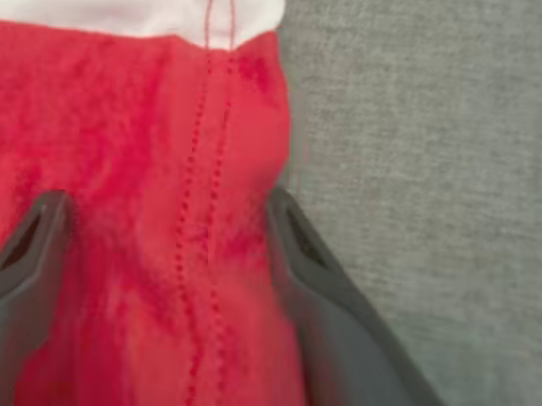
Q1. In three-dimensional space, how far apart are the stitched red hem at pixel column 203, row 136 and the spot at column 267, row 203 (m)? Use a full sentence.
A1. A straight line from the stitched red hem at pixel column 203, row 136 to the spot at column 267, row 203 would be 0.019 m long.

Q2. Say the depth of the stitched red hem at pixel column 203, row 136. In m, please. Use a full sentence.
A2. The z-distance from the camera to the stitched red hem at pixel column 203, row 136 is 0.101 m.

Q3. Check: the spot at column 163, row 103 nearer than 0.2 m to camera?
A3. Yes.

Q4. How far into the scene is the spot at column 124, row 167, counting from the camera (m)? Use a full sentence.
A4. Looking through the camera, the spot at column 124, row 167 is about 0.099 m away.

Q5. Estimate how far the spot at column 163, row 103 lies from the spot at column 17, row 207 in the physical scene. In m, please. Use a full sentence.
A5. distance from the spot at column 17, row 207 to the spot at column 163, row 103 is roughly 0.038 m

